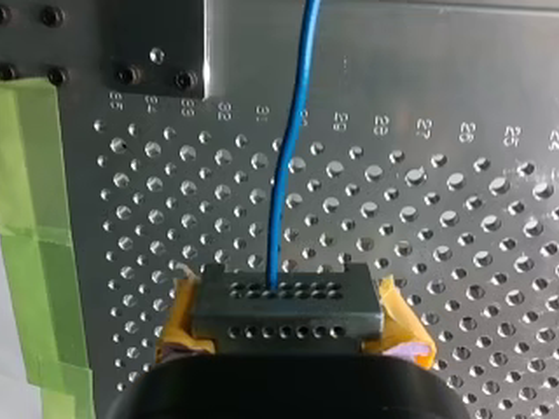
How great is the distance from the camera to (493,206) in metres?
0.262

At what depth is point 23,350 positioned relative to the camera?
0.362 m

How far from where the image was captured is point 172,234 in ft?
1.008

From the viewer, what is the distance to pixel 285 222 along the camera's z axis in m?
0.287

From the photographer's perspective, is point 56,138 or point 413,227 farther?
point 56,138

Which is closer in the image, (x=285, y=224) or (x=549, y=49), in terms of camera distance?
(x=549, y=49)

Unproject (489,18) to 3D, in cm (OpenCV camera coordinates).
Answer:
(9.2, -8.3, 23.3)

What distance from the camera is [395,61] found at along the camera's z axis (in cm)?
24.7

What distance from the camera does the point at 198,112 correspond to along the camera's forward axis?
275 millimetres

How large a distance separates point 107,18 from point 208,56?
0.179 ft

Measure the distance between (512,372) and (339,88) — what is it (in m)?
0.187

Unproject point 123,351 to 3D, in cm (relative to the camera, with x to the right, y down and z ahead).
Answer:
(-10.3, 9.4, 34.5)

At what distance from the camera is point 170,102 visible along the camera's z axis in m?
0.275

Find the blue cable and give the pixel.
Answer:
[294, 131]

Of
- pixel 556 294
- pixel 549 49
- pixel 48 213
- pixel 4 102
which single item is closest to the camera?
pixel 549 49

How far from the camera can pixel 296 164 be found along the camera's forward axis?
0.911 ft

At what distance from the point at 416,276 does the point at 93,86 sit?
0.657 feet

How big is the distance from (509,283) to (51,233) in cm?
26.4
